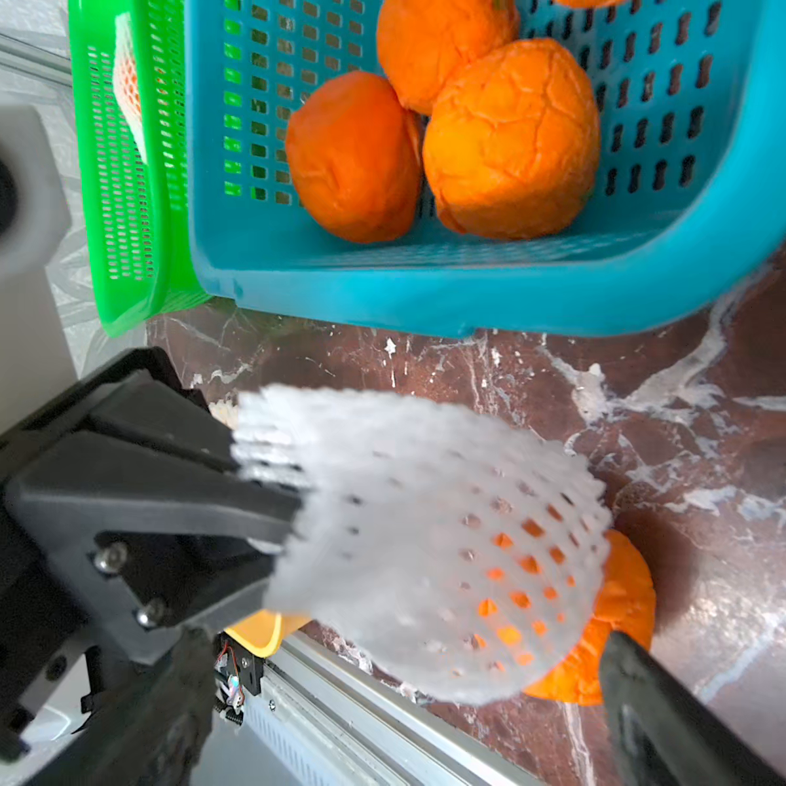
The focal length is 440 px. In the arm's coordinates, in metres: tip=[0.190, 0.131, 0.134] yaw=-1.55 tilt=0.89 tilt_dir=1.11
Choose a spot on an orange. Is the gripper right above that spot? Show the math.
Orange: at (623, 614)
Going straight down, the gripper lands at: (636, 508)
Gap right in the picture ≈ 0.009 m (as if seen from straight overhead; perspective puts the point's pixel left of the landing spot)
Gap up in the picture ≈ -0.025 m
Picture right, in the arm's axes = (cos(yaw), sin(yaw)) = (cos(-1.55), sin(-1.55)) = (0.021, -1.000)
Picture up, in the arm's axes = (-sin(yaw), cos(yaw)) = (1.000, 0.021)
Move = gap right × picture right + gap up × picture up = 0.009 × (0.021, -1.000) + (-0.025) × (1.000, 0.021) = (-0.025, -0.010) m
Goal = tip + move = (0.190, 0.131) + (-0.025, -0.010) = (0.165, 0.121) m
Distance to move = √((-0.025)² + (-0.010)²) = 0.027 m
Lined up (within 0.02 m)? 0.027 ≥ 0.02, so no
